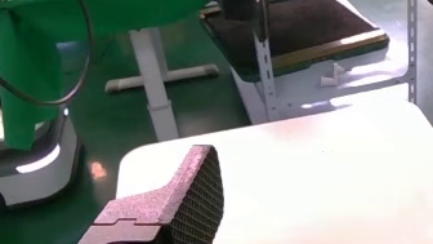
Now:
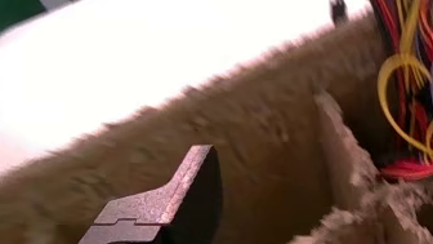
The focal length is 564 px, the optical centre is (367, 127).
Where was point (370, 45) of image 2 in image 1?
out of view
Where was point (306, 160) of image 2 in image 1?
out of view
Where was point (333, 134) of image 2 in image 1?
out of view
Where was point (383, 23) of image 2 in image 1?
out of view
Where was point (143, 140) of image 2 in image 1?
out of view
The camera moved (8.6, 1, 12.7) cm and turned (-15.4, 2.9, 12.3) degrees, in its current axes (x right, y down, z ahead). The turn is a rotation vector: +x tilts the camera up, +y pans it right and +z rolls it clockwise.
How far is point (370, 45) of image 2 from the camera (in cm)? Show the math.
Match in image 1: out of view, so can't triangulate
Estimated depth ≈ 35.6 cm
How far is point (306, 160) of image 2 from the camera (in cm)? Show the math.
Match in image 1: out of view, so can't triangulate
Estimated depth ≈ 39.4 cm
